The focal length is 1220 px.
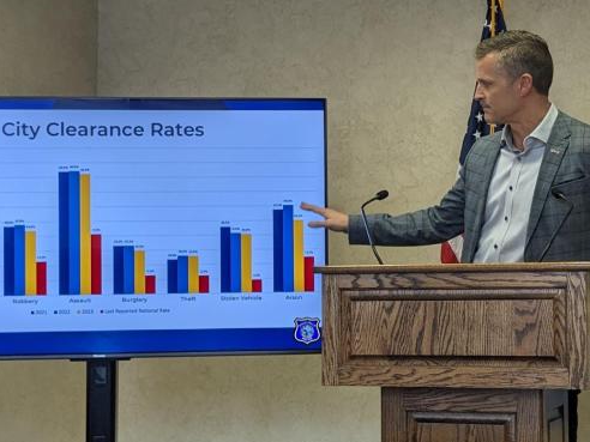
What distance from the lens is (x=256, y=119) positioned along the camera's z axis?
376 cm

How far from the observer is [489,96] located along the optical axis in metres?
3.15

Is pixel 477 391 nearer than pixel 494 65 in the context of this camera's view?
Yes

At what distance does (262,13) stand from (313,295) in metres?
1.40

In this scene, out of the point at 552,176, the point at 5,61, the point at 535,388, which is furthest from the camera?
the point at 5,61

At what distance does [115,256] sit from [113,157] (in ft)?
0.98

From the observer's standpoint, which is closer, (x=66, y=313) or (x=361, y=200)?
(x=66, y=313)

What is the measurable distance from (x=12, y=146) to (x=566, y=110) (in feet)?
6.21

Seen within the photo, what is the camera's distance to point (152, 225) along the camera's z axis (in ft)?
12.2

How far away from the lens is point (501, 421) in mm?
2358

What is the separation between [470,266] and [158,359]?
8.62 feet

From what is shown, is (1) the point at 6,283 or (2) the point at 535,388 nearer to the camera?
(2) the point at 535,388

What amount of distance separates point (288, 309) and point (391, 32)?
1.30 meters

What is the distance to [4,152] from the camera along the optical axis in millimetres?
3645

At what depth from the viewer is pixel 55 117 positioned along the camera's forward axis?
3670 millimetres

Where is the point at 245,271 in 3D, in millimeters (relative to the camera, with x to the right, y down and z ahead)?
(-150, 153, 3729)

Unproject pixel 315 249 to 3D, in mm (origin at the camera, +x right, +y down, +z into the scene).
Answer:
(65, 88, 3751)

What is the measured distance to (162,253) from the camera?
371 cm

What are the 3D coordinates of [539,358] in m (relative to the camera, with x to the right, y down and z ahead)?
(0.46, 0.26, 2.30)

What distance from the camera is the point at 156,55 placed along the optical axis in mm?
4820

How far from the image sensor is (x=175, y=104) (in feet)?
12.3

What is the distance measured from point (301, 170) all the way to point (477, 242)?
2.75ft

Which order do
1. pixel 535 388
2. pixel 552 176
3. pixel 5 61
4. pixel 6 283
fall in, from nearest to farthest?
pixel 535 388, pixel 552 176, pixel 6 283, pixel 5 61
